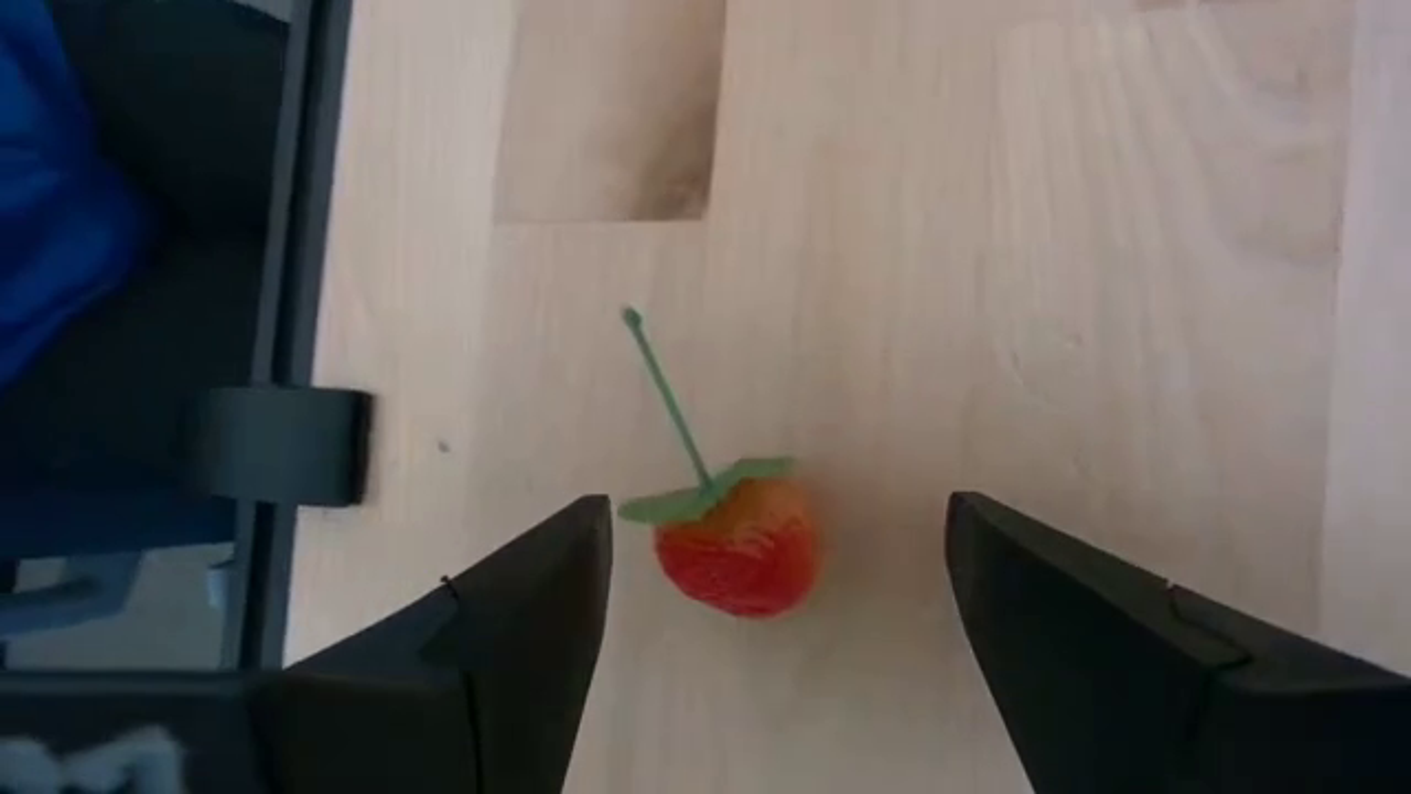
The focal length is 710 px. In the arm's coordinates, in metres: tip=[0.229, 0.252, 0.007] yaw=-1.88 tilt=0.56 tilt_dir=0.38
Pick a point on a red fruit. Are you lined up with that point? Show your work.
Red fruit: pixel (737, 554)
Going straight down, the gripper lands at: (774, 520)
Gap right in the image ≈ -0.005 m
Gap up in the image ≈ -0.005 m
Image right, in the arm's axes = (cos(yaw), sin(yaw)) = (cos(-1.88), sin(-1.88)) = (-0.304, -0.953)
Image up, in the arm's axes = (-sin(yaw), cos(yaw)) = (0.953, -0.304)
Move = gap right · image right + gap up · image up = -0.005 · (-0.304, -0.953) + (-0.005) · (0.953, -0.304) = (-0.003, 0.006) m
Target = tip + move = (0.229, 0.252) + (-0.003, 0.006) = (0.226, 0.258) m
Distance to move = √((-0.003)² + 0.006²) = 0.007 m
Lined up (within 0.02 m)? 0.007 < 0.02, so yes
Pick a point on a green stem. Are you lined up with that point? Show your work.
Green stem: pixel (629, 312)
Going straight down, the gripper lands at: (774, 520)
Gap right in the image ≈ -0.033 m
Gap up in the image ≈ 0.037 m
Image right, in the arm's axes = (cos(yaw), sin(yaw)) = (cos(-1.88), sin(-1.88)) = (-0.304, -0.953)
Image up, in the arm's axes = (-sin(yaw), cos(yaw)) = (0.953, -0.304)
Move = gap right · image right + gap up · image up = -0.033 · (-0.304, -0.953) + 0.037 · (0.953, -0.304) = (0.045, 0.020) m
Target = tip + move = (0.229, 0.252) + (0.045, 0.020) = (0.274, 0.272) m
Distance to move = √(0.045² + 0.020²) = 0.049 m
Lined up (within 0.02 m)? 0.049 ≥ 0.02, so no
